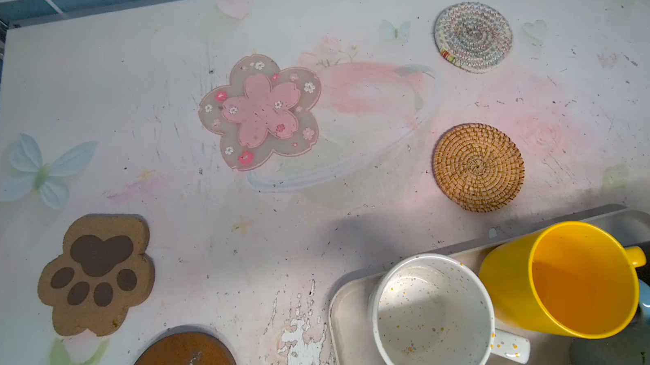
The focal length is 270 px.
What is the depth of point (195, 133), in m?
0.339
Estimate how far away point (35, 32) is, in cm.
37.6
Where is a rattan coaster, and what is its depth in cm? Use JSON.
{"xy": [476, 161], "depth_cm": 32.9}
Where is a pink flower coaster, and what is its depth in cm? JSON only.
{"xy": [256, 112], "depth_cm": 34.5}
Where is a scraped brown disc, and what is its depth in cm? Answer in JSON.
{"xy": [186, 358], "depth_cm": 27.1}
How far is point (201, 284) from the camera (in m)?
0.297
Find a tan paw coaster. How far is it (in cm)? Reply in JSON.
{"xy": [98, 280], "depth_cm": 29.5}
